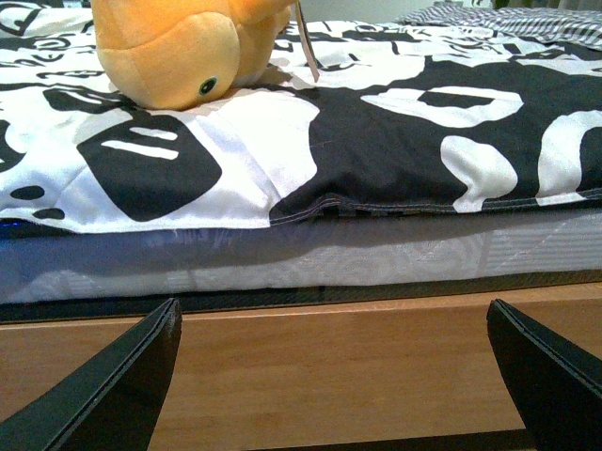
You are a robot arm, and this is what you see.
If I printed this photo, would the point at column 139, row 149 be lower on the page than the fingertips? nope
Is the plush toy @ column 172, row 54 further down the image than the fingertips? nope
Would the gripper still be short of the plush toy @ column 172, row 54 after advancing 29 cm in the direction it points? nope
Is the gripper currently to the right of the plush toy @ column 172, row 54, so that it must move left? yep
